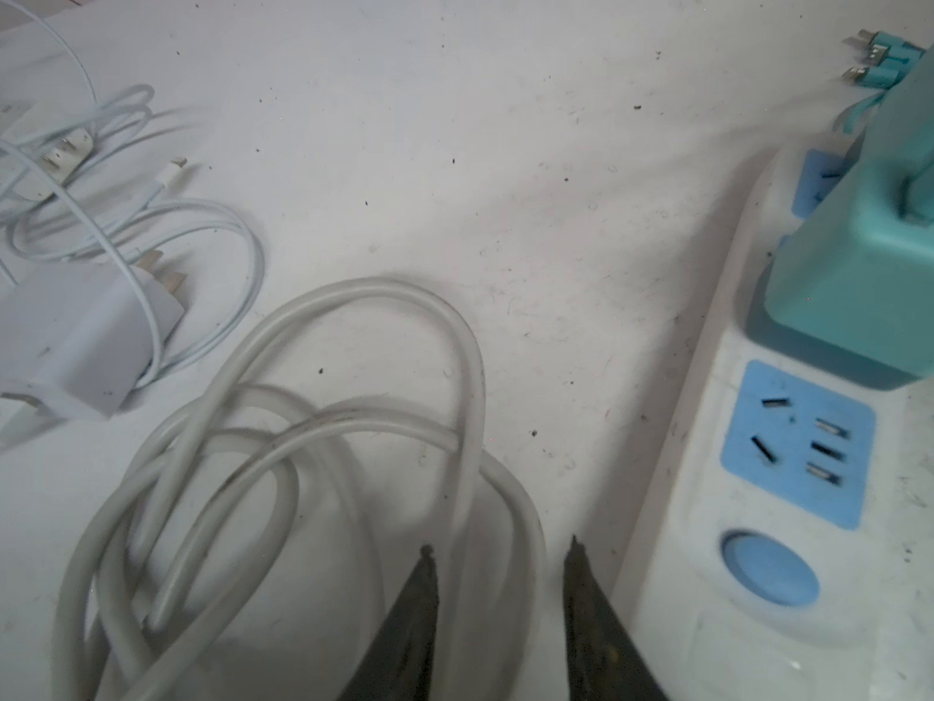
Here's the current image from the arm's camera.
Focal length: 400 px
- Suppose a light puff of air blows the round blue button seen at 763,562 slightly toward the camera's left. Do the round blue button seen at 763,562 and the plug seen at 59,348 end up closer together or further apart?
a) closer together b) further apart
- a)
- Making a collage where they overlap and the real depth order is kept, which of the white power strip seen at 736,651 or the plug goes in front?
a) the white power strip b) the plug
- a)
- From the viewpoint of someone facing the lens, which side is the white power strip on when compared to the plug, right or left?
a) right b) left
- b)
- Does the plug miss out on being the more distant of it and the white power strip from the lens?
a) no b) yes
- a)
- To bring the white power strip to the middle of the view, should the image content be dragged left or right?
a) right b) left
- b)
